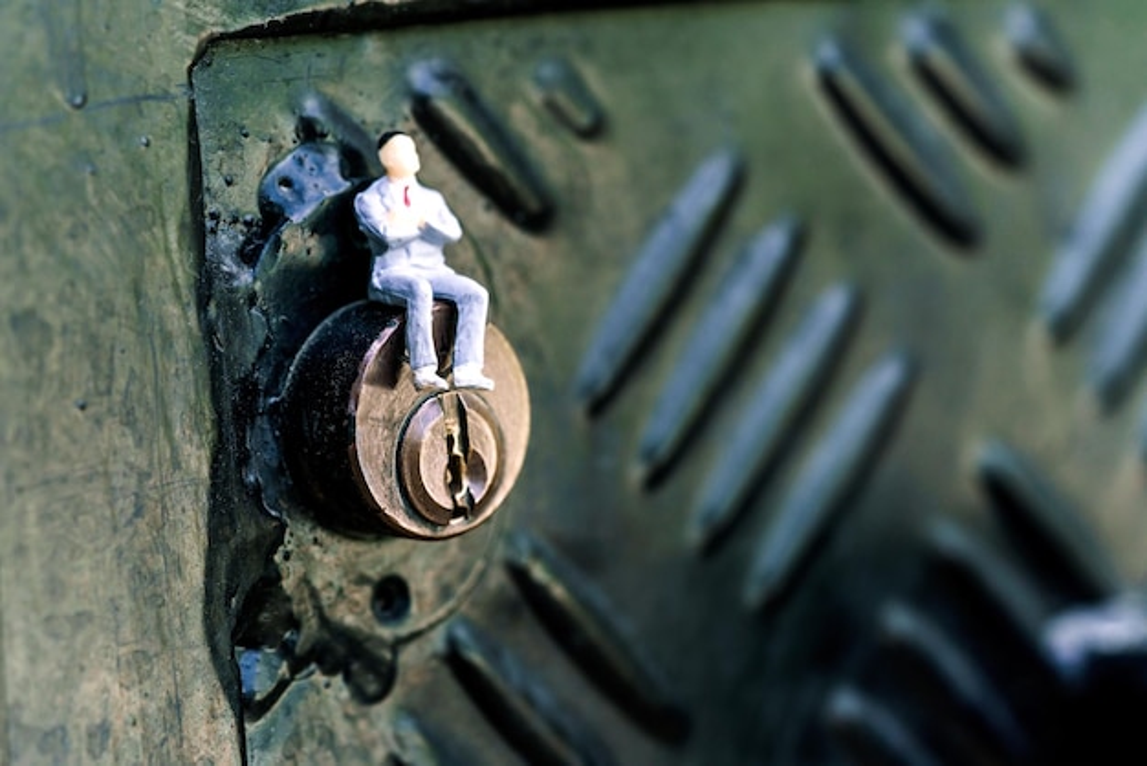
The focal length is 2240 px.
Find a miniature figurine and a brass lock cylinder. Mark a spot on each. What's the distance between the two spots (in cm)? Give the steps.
Miniature figurine: pixel (420, 264), depth ≈ 15.1 cm
Brass lock cylinder: pixel (400, 429), depth ≈ 14.9 cm
Difference in the image plane ≈ 1.1 cm
Depth difference = 15.1 − 14.9 = 0.2 cm
Total distance = √(difference in the image plane² + depth difference²) = √(1.1² + 0.2²) = 1.1 cm
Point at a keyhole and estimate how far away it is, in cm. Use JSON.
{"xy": [457, 457], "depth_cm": 15.1}
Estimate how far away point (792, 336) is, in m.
0.193
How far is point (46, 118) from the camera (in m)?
0.144
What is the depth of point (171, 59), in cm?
15.0
